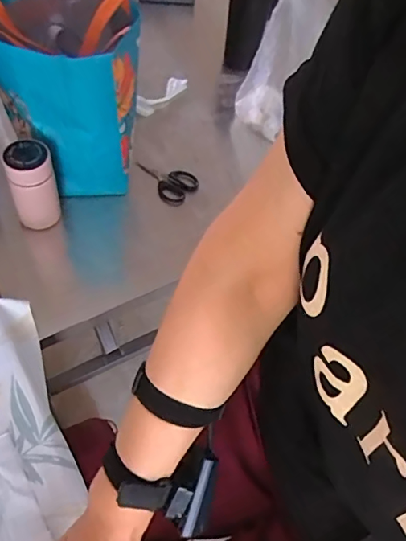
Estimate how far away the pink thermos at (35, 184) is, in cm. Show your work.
Opposite edges: (21, 139), (44, 230)
Physical span across the view ≈ 13.5 cm
Span in the image = sqrt((44 - 21)^2 + (230 - 139)^2) = 94 px
Focal length ≈ 500 px
Distance = focal length * physical span / span in the image = 500 * 13.5 / 94 = 71.8 cm
